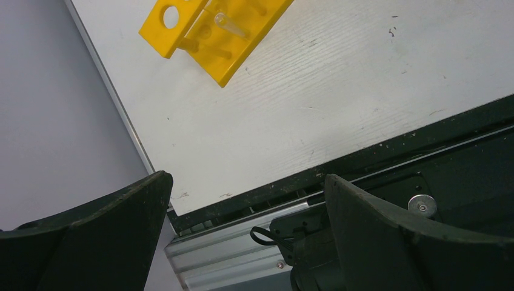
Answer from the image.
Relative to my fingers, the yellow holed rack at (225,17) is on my left.
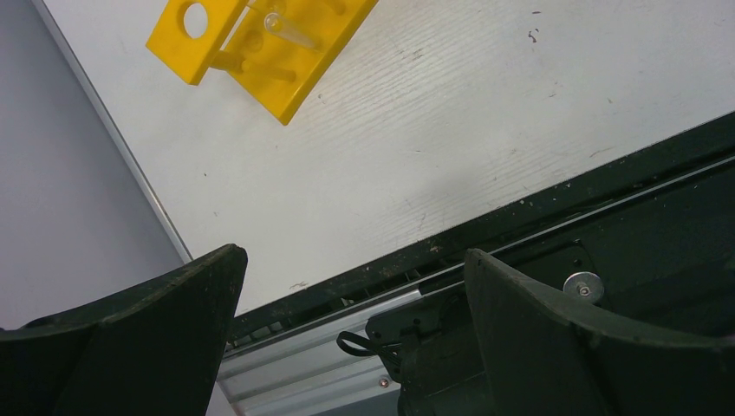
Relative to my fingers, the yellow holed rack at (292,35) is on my left.
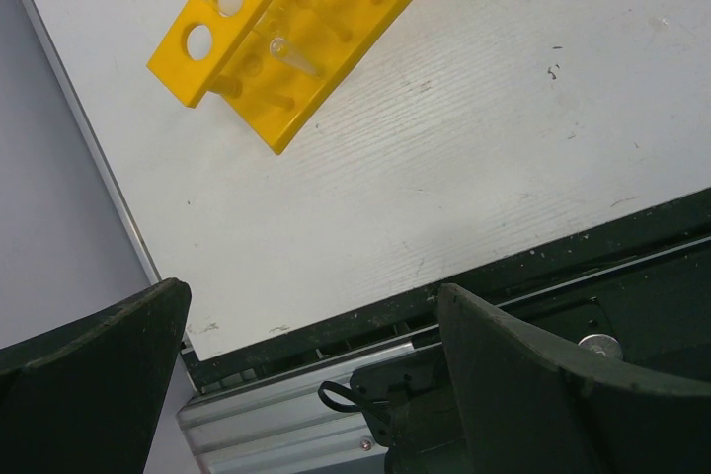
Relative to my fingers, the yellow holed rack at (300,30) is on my left.
